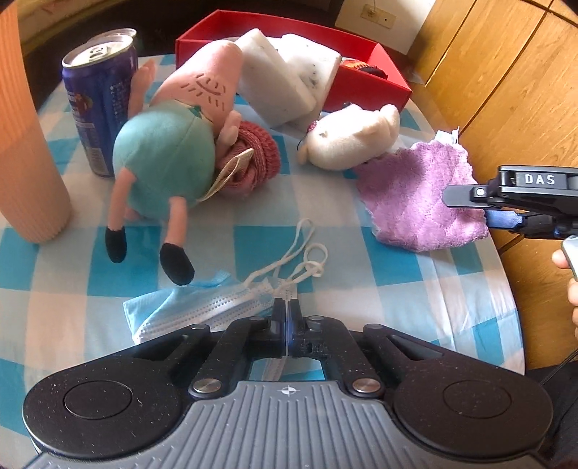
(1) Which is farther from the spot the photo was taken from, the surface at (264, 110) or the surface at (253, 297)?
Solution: The surface at (264, 110).
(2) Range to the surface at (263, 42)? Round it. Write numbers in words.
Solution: Nineteen centimetres.
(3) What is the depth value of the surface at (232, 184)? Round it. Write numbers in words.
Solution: Eighteen centimetres.
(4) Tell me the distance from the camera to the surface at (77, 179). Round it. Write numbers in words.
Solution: Eighteen centimetres.
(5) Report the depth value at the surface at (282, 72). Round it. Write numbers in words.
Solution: Twenty-one centimetres.
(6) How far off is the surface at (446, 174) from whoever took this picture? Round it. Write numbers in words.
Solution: Twenty centimetres.
